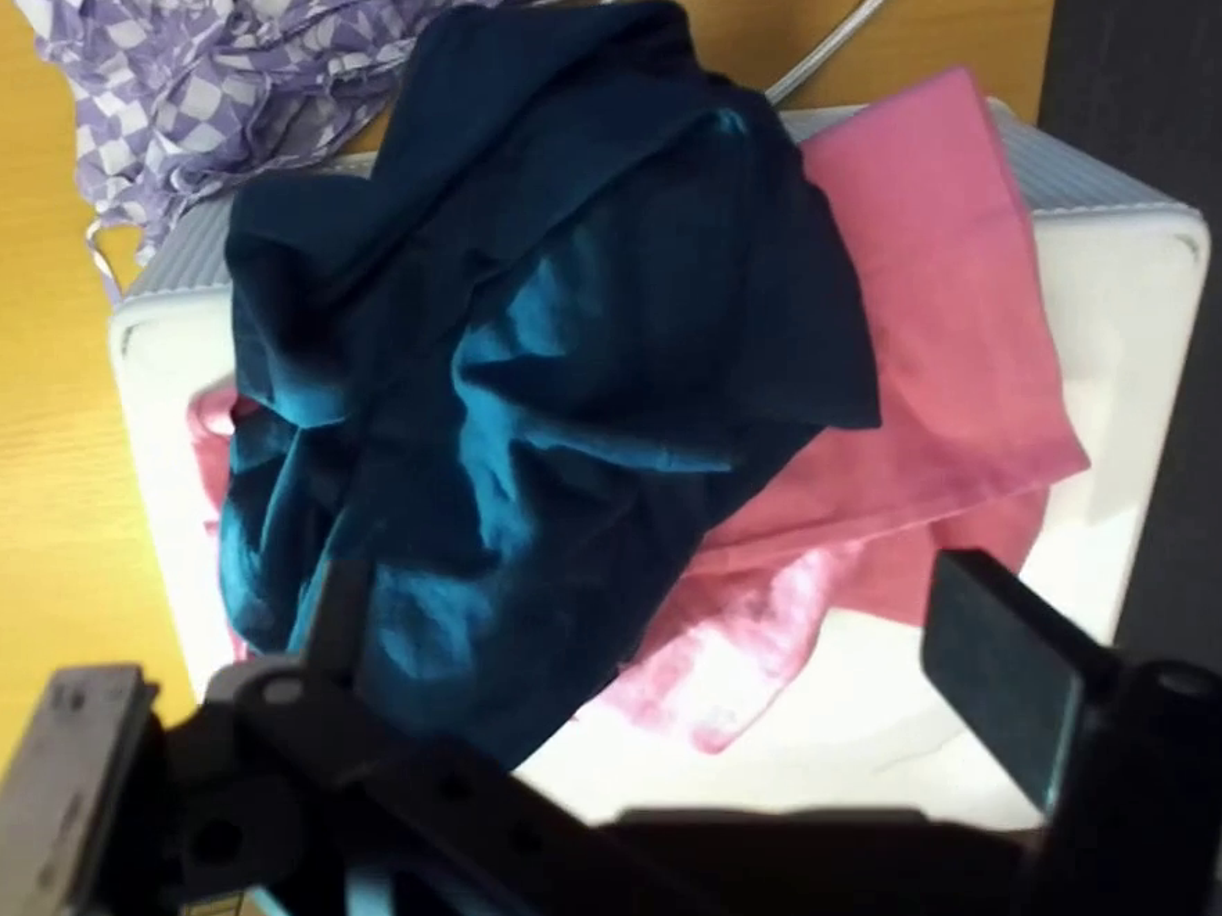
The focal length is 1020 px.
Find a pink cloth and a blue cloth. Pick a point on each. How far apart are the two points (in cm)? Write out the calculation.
Pink cloth: pixel (955, 287), depth ≈ 29.9 cm
Blue cloth: pixel (547, 342), depth ≈ 28.0 cm
Offset across the image ≈ 12.3 cm
Depth offset = 29.9 - 28.0 = 1.9 cm
Straight-line distance = √(offset across the image² + depth offset²) = √(12.3² + 1.9²) = 12.4 cm
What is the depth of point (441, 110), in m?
0.301
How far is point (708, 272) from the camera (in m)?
0.276
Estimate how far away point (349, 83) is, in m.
0.433
